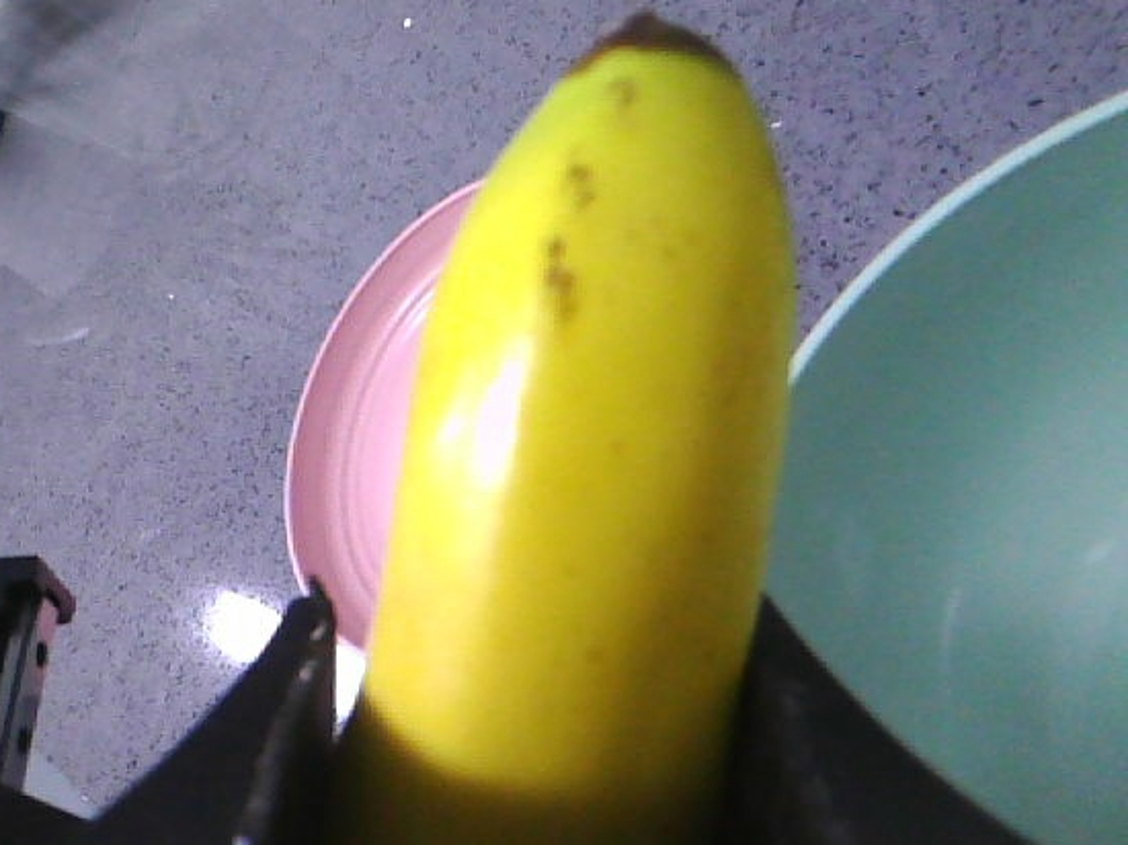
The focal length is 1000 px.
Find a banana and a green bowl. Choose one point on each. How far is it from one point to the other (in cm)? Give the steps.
Banana: at (534, 747), depth: about 7.9 cm
Green bowl: at (952, 534), depth: about 21.8 cm
Gap in the image plane: about 9.8 cm
Depth gap = 21.8 - 7.9 = 13.9 cm
Distance = sqrt(gap in the image plane^2 + depth gap^2) = sqrt(9.8^2 + 13.9^2) = 17.0 cm
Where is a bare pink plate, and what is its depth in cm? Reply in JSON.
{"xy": [345, 441], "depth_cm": 43.0}
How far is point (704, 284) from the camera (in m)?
0.08
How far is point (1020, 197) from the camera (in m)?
0.19
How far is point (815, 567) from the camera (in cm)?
20.7
